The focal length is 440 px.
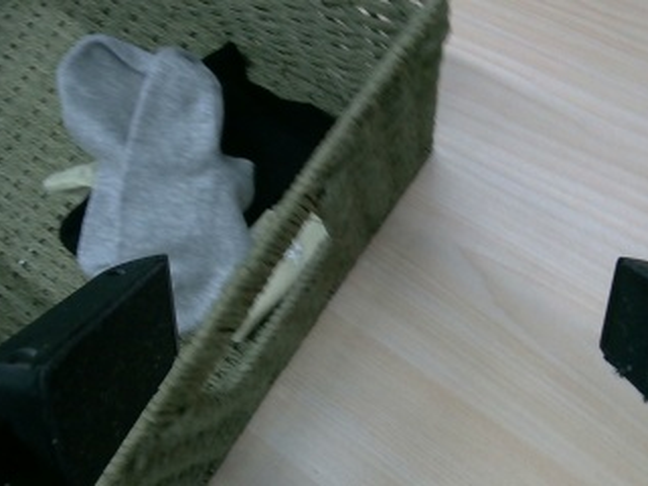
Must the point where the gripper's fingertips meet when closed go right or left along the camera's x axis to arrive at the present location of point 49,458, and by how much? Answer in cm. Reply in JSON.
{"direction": "left", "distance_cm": 5.1}

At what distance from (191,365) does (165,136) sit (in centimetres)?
12.8

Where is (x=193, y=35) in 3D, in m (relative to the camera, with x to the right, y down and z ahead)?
(-0.091, -0.146, 0.312)

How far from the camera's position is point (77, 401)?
62mm

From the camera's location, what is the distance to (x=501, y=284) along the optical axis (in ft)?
0.77

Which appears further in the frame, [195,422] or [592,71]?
[592,71]

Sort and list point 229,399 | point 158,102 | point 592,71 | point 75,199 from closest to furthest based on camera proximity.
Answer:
point 229,399, point 158,102, point 592,71, point 75,199

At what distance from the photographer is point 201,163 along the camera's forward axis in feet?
0.73

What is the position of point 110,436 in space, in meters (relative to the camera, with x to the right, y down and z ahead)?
(-0.033, 0.030, 0.070)

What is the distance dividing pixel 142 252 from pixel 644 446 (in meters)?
0.27

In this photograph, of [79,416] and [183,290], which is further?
[183,290]

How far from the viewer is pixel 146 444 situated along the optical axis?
143mm

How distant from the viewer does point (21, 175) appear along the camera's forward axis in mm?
316

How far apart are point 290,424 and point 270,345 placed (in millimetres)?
74

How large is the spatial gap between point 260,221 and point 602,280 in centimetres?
18.8

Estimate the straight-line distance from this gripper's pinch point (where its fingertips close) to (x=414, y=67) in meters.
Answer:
0.09

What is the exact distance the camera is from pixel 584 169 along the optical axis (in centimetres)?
23.9

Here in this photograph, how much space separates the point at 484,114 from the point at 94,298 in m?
0.24

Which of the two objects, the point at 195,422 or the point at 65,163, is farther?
the point at 65,163

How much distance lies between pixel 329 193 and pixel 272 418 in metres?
0.15

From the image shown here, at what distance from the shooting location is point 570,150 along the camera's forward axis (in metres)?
0.24

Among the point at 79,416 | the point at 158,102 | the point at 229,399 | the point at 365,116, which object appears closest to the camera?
the point at 79,416

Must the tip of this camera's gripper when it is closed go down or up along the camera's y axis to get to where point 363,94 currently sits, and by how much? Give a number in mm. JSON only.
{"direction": "up", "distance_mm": 58}

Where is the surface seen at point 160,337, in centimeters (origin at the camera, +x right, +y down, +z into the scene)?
(-3.1, 1.8, 8.6)

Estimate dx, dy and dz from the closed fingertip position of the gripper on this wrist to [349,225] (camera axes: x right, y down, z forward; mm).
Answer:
(-3, -16, 90)

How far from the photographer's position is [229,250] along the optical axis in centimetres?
22.8

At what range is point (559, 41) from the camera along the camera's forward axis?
0.846ft
